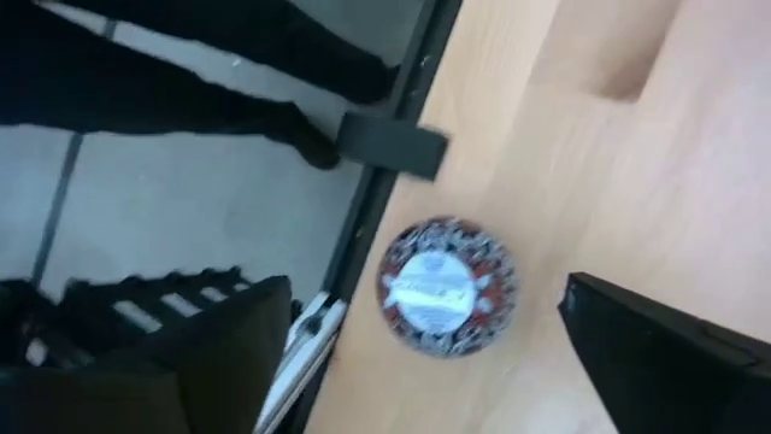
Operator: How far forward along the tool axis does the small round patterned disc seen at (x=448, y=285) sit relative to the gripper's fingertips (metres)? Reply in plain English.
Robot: Moving straight along its axis, the tool tip reaches the level of the small round patterned disc seen at (x=448, y=285) after 0.043 metres.
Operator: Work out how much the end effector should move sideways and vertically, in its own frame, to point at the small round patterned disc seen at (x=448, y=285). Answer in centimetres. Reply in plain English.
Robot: The alignment correction needed for the small round patterned disc seen at (x=448, y=285) in the end effector's frame is 1.4 centimetres right and 2.4 centimetres down.
